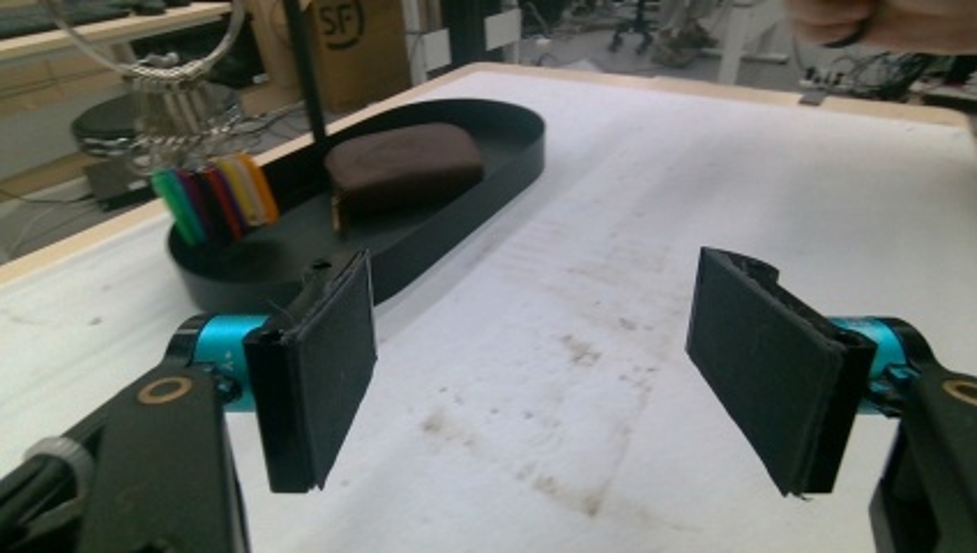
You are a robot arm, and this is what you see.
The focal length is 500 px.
Q1. Locate the brown leather pouch and estimate the distance from the camera (centimeters).
A1. (402,167), 34.5 cm

